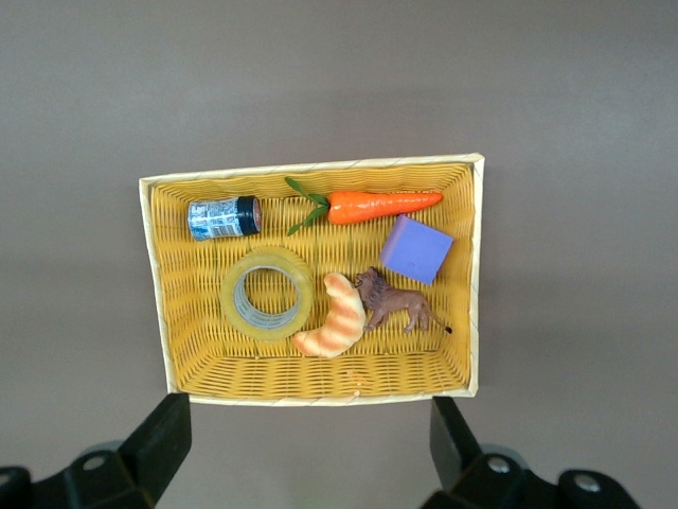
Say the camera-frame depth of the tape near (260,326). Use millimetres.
511
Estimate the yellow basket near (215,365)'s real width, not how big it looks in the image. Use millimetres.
378
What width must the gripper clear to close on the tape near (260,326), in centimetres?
10.8
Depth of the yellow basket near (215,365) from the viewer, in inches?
21.7
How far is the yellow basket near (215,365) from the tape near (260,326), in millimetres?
99
